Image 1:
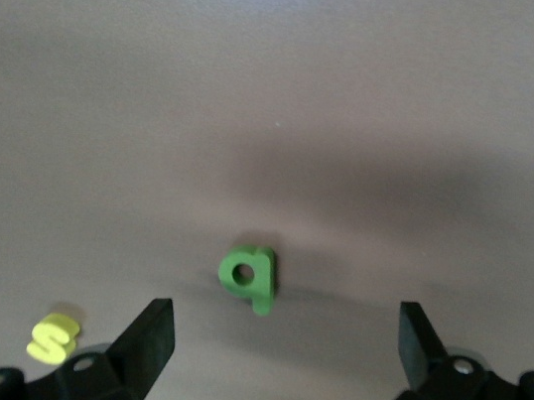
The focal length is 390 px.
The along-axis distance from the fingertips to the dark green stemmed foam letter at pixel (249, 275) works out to 1.9cm.
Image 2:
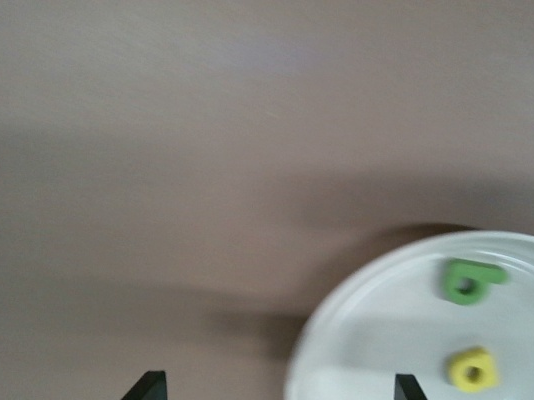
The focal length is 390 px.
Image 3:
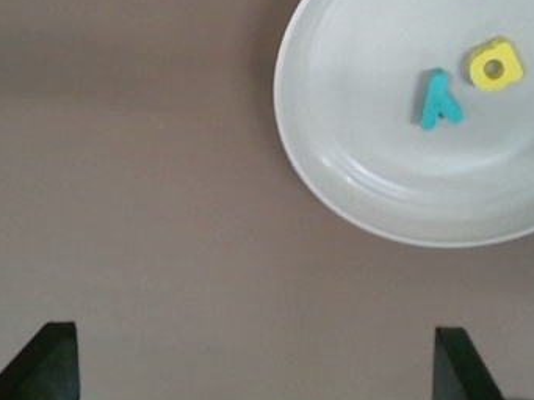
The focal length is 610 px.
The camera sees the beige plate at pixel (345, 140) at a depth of 34.6cm.
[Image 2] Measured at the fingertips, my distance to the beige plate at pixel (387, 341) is 8.8cm.
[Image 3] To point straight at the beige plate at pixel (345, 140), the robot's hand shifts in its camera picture up.
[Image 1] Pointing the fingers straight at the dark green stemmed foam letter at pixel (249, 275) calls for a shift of 2.0cm left and 0.8cm up.
